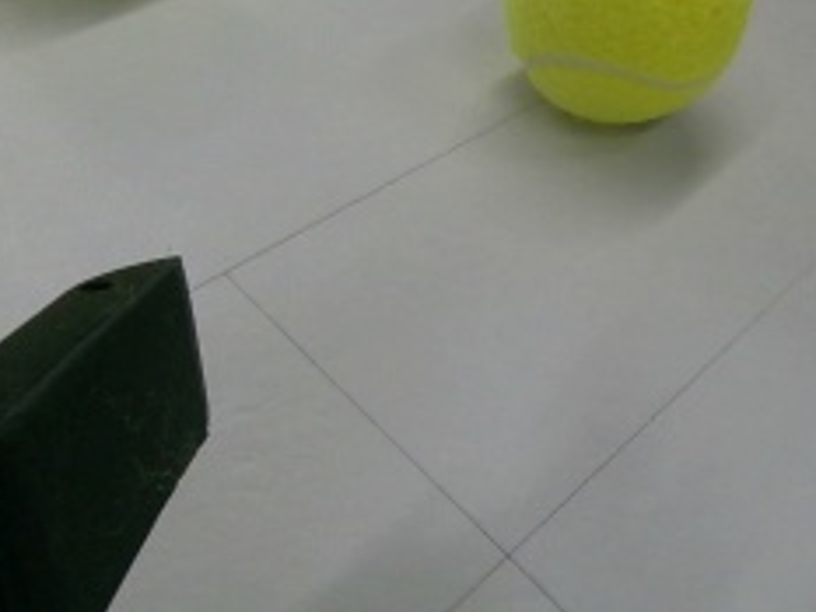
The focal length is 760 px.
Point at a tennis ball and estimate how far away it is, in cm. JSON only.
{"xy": [625, 8], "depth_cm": 18.4}
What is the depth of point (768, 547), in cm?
14.9
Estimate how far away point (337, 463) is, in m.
0.149
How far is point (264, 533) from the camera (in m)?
0.139
